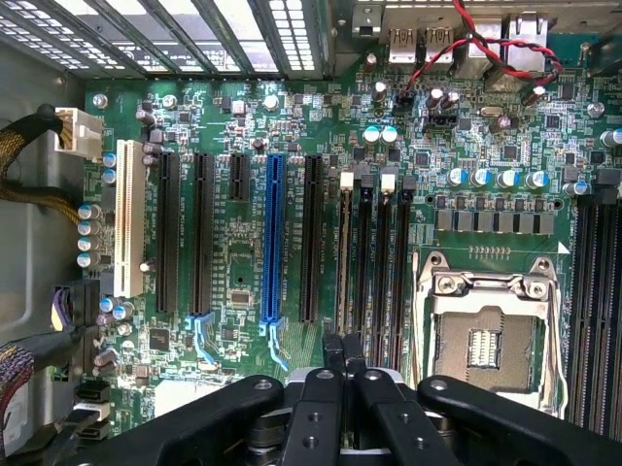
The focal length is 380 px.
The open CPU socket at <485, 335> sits 204 millimetres from the camera.
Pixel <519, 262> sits 203 millimetres from the camera.
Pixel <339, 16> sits 178 millimetres from the camera.
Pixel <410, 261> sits 207 millimetres from the camera.
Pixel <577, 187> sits 193 millimetres from the camera.
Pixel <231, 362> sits 219 millimetres from the camera.
